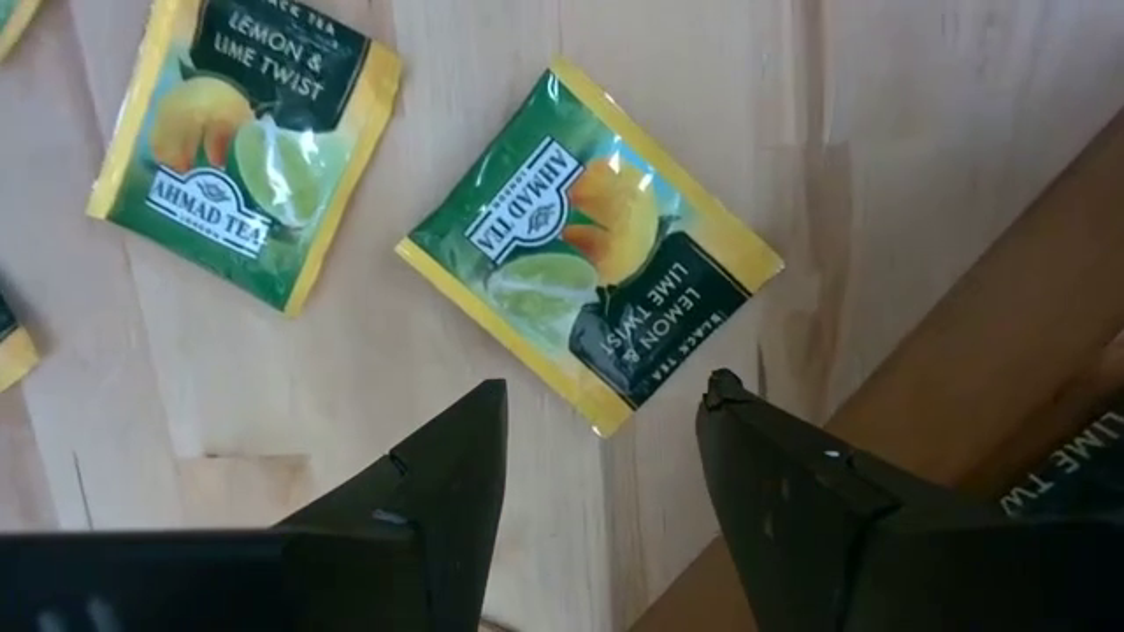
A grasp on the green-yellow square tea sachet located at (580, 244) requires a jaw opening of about 0.073 m.
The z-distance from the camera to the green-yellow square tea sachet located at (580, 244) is 0.145 m.
